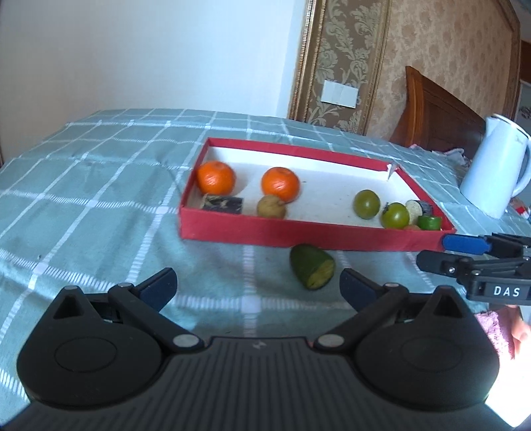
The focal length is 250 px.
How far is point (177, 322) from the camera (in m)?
0.143
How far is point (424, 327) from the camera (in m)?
0.057
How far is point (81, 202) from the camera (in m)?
0.230
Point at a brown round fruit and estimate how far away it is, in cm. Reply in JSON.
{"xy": [271, 207], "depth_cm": 23.2}
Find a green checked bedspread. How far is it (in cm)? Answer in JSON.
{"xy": [89, 202], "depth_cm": 23.2}
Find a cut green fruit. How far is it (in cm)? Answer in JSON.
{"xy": [312, 265], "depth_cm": 17.7}
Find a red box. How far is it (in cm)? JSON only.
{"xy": [201, 225], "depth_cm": 20.2}
